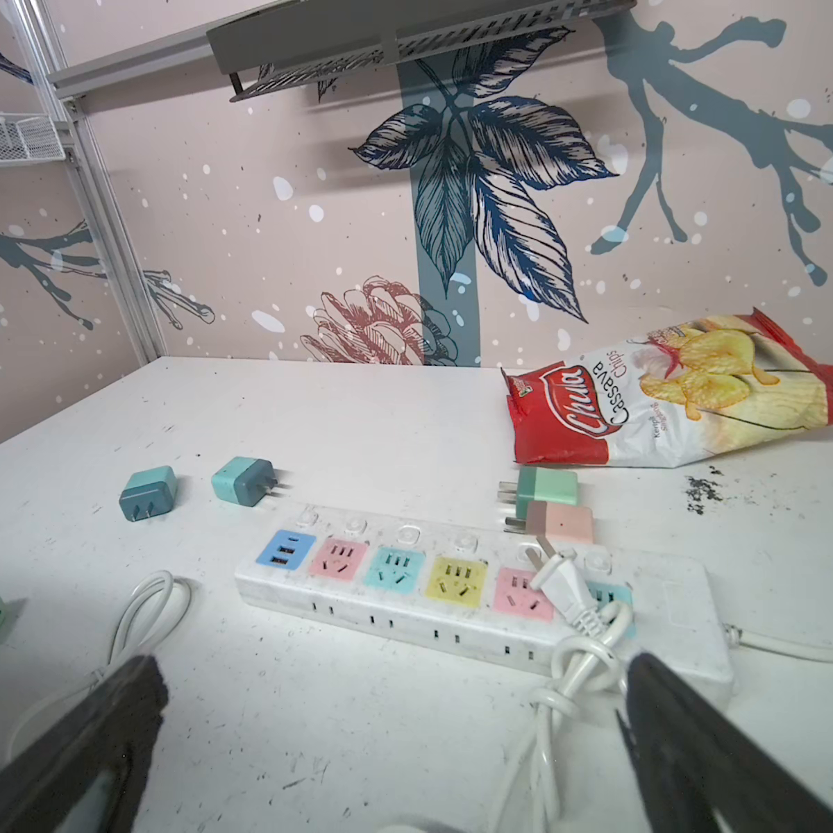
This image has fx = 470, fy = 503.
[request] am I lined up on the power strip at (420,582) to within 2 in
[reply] No.
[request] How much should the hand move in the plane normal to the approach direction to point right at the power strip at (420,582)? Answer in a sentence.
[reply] Move the gripper 2.0 cm to the right and 14.1 cm down.
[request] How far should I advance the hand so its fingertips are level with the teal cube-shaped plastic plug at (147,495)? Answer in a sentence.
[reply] Looking down the gripper's axis, the fingertips are behind the teal cube-shaped plastic plug at (147,495) by 29.8 cm.
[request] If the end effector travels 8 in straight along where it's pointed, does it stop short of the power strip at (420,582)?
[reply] No.
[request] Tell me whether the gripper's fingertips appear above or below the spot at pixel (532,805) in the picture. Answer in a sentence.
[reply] The gripper's fingertips appear above the spot at pixel (532,805) in the picture.
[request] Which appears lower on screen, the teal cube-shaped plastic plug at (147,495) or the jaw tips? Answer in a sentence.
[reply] In the picture, the jaw tips appear lower than the teal cube-shaped plastic plug at (147,495).
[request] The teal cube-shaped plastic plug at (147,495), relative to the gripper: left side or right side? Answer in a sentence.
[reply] To reach the teal cube-shaped plastic plug at (147,495), the hand has to go left.
